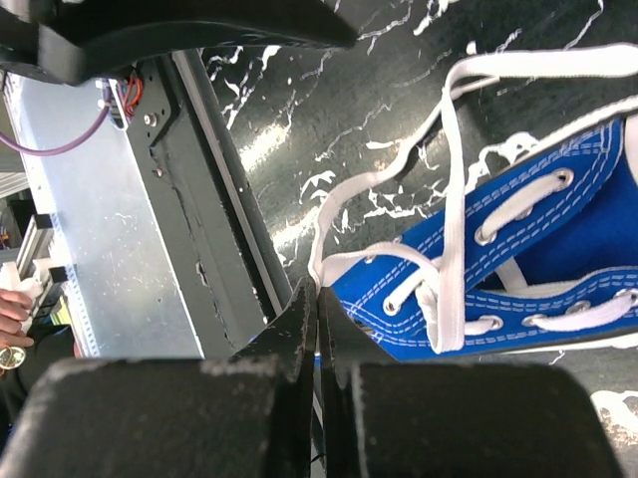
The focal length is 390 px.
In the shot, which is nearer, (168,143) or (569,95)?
(569,95)

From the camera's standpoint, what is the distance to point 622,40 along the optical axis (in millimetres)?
160

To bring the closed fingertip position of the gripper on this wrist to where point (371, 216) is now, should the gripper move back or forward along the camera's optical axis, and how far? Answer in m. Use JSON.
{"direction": "forward", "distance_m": 0.106}

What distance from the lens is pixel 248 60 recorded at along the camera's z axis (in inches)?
12.21

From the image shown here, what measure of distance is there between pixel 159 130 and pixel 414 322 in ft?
1.133

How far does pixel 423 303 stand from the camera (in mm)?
161

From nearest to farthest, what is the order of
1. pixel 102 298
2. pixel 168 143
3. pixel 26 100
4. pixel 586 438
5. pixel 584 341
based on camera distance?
1. pixel 586 438
2. pixel 584 341
3. pixel 168 143
4. pixel 102 298
5. pixel 26 100

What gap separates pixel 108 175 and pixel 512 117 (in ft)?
1.644

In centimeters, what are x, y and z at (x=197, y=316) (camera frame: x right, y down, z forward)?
(-13.2, 7.7, 41.2)

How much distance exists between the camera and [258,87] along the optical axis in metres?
0.307

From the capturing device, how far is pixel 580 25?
0.553ft

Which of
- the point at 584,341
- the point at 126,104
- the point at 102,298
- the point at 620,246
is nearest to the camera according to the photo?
the point at 620,246

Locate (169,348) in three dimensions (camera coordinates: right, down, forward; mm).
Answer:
(-185, 127, 469)

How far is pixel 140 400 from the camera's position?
3.2cm

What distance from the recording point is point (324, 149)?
0.894ft

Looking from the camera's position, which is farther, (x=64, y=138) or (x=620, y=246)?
(x=64, y=138)

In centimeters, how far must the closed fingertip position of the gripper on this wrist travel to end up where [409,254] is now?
4.7

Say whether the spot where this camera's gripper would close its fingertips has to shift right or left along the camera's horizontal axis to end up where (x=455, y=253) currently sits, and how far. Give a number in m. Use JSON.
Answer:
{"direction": "right", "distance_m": 0.055}

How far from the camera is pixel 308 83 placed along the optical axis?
0.896 ft

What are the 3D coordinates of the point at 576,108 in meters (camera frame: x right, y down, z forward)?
(0.114, -0.061, 0.174)

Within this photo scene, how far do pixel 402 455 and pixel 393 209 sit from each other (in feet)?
0.724

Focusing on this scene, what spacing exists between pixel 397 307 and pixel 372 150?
0.374 feet

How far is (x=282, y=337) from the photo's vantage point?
93 mm

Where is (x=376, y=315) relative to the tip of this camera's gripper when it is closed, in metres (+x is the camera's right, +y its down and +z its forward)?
(0.027, 0.014, 0.033)

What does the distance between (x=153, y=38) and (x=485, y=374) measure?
0.142 metres

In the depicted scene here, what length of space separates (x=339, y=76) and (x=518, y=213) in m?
0.159

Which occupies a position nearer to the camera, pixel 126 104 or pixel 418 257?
pixel 418 257
